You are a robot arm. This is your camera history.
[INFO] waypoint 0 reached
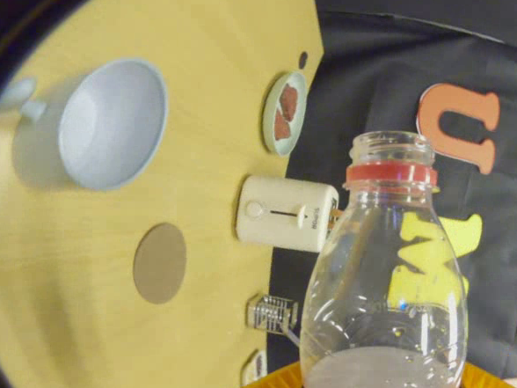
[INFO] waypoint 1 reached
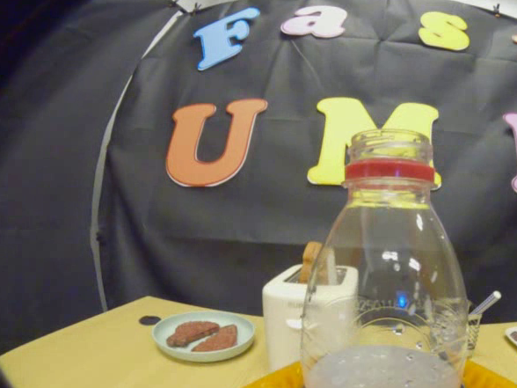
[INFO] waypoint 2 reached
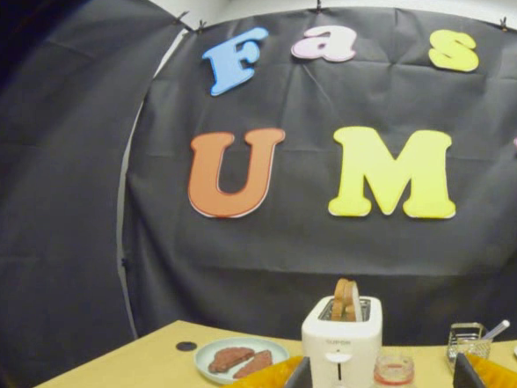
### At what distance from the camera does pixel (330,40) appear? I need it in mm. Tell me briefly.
Looks like 916 millimetres.

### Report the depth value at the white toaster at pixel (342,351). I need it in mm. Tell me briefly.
The depth is 315 millimetres.

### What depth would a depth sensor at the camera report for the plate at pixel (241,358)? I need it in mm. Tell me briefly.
495 millimetres, roughly.

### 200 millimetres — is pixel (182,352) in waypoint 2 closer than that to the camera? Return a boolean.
False

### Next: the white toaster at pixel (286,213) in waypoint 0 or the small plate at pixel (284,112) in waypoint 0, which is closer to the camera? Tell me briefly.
That would be the white toaster.

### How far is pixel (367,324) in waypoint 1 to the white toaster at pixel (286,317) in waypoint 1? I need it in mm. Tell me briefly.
Estimated: 267 millimetres.

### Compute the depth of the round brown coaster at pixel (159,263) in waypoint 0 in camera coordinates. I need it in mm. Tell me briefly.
About 294 millimetres.

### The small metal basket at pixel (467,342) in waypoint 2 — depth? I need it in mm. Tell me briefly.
About 334 millimetres.

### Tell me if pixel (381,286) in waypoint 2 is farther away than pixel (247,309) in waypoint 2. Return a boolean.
False

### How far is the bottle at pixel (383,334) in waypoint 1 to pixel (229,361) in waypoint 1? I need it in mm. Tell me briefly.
Roughly 397 millimetres.

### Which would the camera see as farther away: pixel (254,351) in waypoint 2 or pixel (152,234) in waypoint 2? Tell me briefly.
Probably pixel (152,234) in waypoint 2.

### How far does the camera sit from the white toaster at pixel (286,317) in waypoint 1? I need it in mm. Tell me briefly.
That's 310 millimetres.

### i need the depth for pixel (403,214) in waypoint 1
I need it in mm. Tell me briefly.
I'd estimate 80 millimetres.

